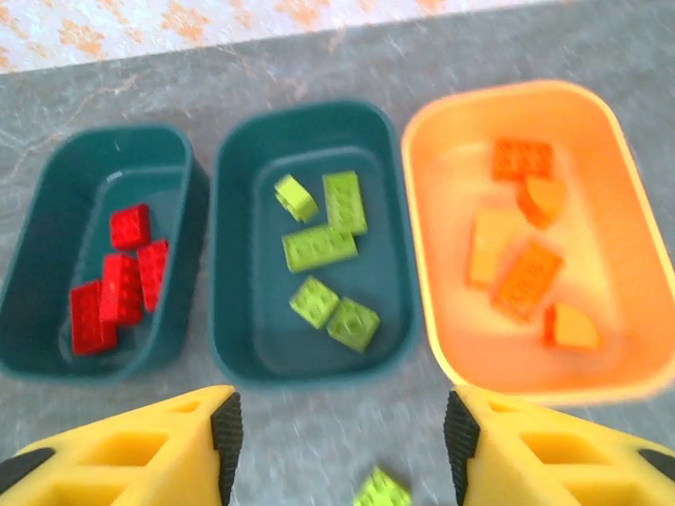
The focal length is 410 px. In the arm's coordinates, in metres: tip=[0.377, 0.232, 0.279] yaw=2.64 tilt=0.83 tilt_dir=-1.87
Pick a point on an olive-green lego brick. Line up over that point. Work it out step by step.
Olive-green lego brick: at (314, 300)
Where the gripper would land: (411, 402)
Error right in the picture ≈ -0.076 m
Error up in the picture ≈ 0.083 m
Picture right, in the arm's axes = (cos(yaw), sin(yaw)) = (cos(2.64), sin(2.64)) = (-0.877, 0.481)
Picture up, in the arm's axes = (-sin(yaw), cos(yaw)) = (-0.481, -0.877)
Move = error right * picture right + error up * picture up = -0.076 * (-0.877, 0.481) + 0.083 * (-0.481, -0.877) = (0.027, -0.109) m
Goal = tip + move = (0.377, 0.232) + (0.027, -0.109) = (0.404, 0.123) m
Distance to move = sqrt(0.027^2 + (-0.109)^2) = 0.112 m
Already lined up (within 0.02 m)? 0.112 >= 0.02, so no
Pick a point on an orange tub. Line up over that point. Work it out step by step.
Orange tub: at (617, 276)
Where the gripper would land: (411, 402)
Error right in the picture ≈ 0.165 m
Error up in the picture ≈ 0.092 m
Picture right, in the arm's axes = (cos(yaw), sin(yaw)) = (cos(2.64), sin(2.64)) = (-0.877, 0.481)
Picture up, in the arm's axes = (-sin(yaw), cos(yaw)) = (-0.481, -0.877)
Move = error right * picture right + error up * picture up = 0.165 * (-0.877, 0.481) + 0.092 * (-0.481, -0.877) = (-0.189, -0.001) m
Goal = tip + move = (0.377, 0.232) + (-0.189, -0.001) = (0.188, 0.231) m
Distance to move = sqrt((-0.189)^2 + (-0.001)^2) = 0.189 m
Already lined up (within 0.02 m)? 0.189 >= 0.02, so no
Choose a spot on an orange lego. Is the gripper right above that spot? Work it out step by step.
Orange lego: at (531, 276)
Where the gripper would land: (411, 402)
Error right in the picture ≈ 0.103 m
Error up in the picture ≈ 0.095 m
Picture right, in the arm's axes = (cos(yaw), sin(yaw)) = (cos(2.64), sin(2.64)) = (-0.877, 0.481)
Picture up, in the arm's axes = (-sin(yaw), cos(yaw)) = (-0.481, -0.877)
Move = error right * picture right + error up * picture up = 0.103 * (-0.877, 0.481) + 0.095 * (-0.481, -0.877) = (-0.136, -0.034) m
Goal = tip + move = (0.377, 0.232) + (-0.136, -0.034) = (0.241, 0.198) m
Distance to move = sqrt((-0.136)^2 + (-0.034)^2) = 0.140 m
Lined up (within 0.02 m)? 0.140 >= 0.02, so no
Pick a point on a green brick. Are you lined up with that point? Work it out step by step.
Green brick: at (341, 187)
Where the gripper would land: (411, 402)
Error right in the picture ≈ -0.053 m
Error up in the picture ≈ 0.193 m
Picture right, in the arm's axes = (cos(yaw), sin(yaw)) = (cos(2.64), sin(2.64)) = (-0.877, 0.481)
Picture up, in the arm's axes = (-sin(yaw), cos(yaw)) = (-0.481, -0.877)
Move = error right * picture right + error up * picture up = -0.053 * (-0.877, 0.481) + 0.193 * (-0.481, -0.877) = (-0.046, -0.195) m
Goal = tip + move = (0.377, 0.232) + (-0.046, -0.195) = (0.331, 0.037) m
Distance to move = sqrt((-0.046)^2 + (-0.195)^2) = 0.200 m
Lined up (within 0.02 m)? 0.200 >= 0.02, so no
